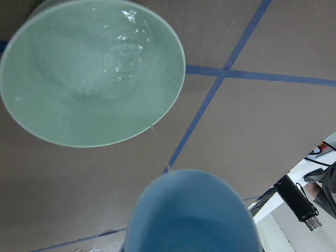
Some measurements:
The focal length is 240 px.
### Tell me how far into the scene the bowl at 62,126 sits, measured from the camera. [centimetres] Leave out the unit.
19.0

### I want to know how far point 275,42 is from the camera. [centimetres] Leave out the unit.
25.5

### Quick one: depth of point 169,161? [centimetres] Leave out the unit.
35.7

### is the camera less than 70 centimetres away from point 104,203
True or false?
true

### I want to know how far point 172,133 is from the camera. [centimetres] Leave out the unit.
30.7

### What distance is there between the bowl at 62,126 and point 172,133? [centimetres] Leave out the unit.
14.6

